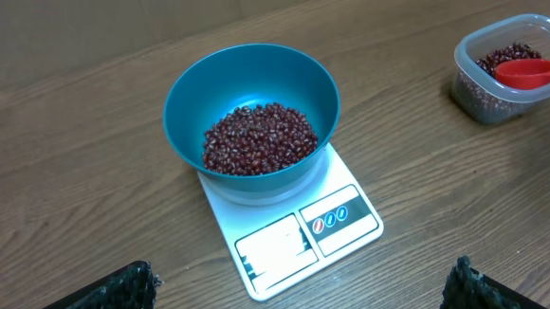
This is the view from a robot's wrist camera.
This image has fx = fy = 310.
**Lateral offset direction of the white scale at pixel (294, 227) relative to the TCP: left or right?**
My answer: left.

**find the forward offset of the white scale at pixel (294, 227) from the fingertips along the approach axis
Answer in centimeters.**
Approx. 18.8 centimeters.

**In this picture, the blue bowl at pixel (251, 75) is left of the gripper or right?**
Left!

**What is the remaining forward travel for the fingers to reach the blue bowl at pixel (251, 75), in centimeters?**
29.9 centimeters more.

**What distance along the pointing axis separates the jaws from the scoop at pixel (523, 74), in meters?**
Roughly 0.341 meters ahead of the tips.

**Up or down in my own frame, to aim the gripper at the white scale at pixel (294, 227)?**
It's down in the gripper's frame.

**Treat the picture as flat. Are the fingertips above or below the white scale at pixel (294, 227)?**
In the picture, the fingertips are below the white scale at pixel (294, 227).

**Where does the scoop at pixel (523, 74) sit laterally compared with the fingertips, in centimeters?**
Something like 28.5 centimeters to the right.

